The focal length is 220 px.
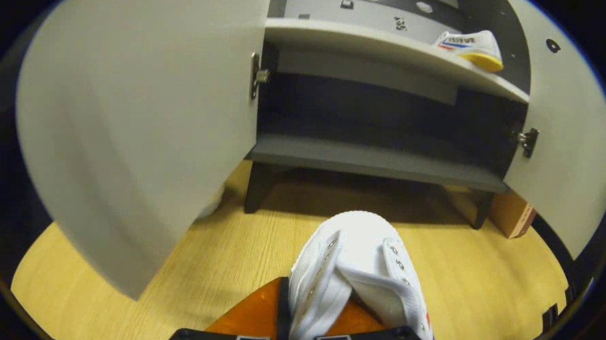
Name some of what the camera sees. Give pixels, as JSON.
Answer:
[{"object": "cardboard box", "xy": [513, 215]}, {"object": "white canvas shoe", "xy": [359, 269]}, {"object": "yellow sole", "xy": [487, 62]}, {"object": "shoe cabinet", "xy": [376, 156]}]

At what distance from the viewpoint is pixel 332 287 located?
91 mm

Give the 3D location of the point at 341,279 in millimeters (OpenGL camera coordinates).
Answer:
(20, -61, -95)

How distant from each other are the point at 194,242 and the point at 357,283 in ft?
0.698

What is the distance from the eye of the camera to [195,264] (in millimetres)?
200

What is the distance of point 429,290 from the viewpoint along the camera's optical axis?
188mm

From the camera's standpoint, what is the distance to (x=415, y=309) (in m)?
0.067

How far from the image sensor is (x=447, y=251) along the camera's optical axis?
0.242 m

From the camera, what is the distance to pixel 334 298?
0.280 ft

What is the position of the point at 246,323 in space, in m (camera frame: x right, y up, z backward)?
(-0.024, -0.076, -0.070)

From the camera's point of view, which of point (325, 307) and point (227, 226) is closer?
point (325, 307)

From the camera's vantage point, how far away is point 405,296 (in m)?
0.074

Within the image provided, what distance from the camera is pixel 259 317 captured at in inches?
2.99

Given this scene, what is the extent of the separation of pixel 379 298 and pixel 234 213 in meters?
0.238

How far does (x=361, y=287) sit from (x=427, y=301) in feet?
0.576

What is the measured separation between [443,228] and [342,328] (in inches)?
11.76

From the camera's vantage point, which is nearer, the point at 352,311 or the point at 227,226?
the point at 352,311

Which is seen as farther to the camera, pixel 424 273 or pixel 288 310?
pixel 424 273
